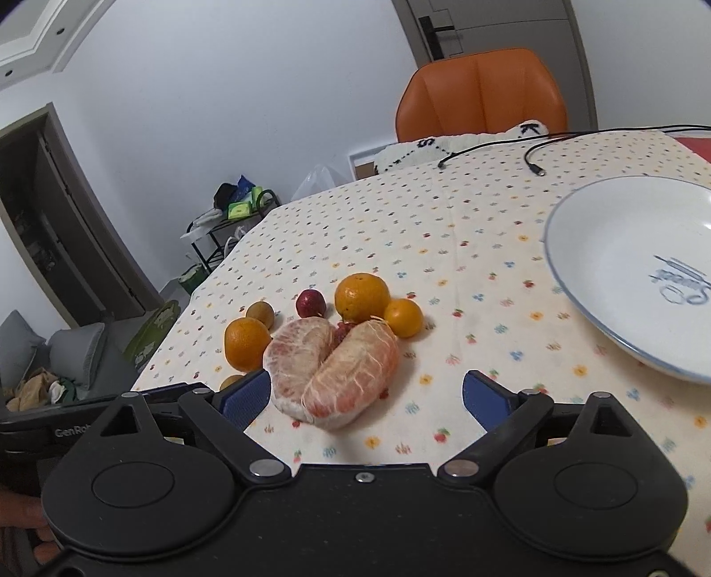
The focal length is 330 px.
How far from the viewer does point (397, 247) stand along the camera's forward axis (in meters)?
0.314

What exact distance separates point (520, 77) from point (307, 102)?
1224 millimetres

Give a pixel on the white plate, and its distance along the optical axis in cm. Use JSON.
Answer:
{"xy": [622, 266], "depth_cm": 18.1}

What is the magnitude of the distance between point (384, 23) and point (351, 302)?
164.5 cm

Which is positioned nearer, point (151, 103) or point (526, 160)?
point (526, 160)

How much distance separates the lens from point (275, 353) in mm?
219

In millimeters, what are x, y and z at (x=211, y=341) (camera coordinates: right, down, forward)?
(-153, 48, 302)

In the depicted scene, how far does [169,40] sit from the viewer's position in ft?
4.223

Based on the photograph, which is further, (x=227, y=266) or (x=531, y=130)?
(x=531, y=130)

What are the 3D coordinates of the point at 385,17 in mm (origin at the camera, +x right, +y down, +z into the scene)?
(96, -1331, 1188)

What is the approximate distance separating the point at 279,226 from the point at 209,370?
28.6 cm

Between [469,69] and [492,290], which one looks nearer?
[492,290]

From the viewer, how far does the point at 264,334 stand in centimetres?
23.5

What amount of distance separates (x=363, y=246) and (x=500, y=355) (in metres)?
0.199

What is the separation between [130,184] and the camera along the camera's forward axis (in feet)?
6.444

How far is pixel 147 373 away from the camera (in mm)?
299

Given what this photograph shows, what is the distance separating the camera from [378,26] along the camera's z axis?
122.5cm

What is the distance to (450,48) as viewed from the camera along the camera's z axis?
123.7 centimetres
